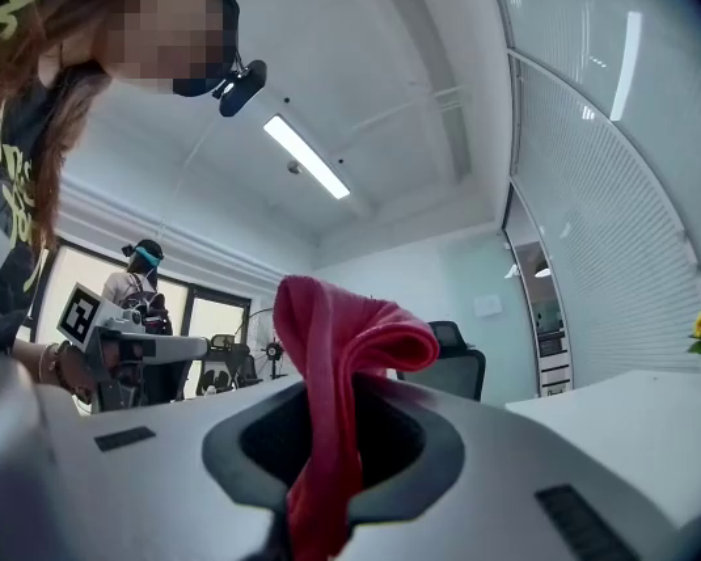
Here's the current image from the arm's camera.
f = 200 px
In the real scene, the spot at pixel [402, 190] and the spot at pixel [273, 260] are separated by 2.40 metres, point to point.
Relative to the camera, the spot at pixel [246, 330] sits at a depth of 2.63 metres.
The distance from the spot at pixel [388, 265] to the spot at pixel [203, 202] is 2.70 metres.
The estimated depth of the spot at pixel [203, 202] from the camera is 2.08 metres.
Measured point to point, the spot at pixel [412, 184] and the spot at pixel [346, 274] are 1.83 metres apart.
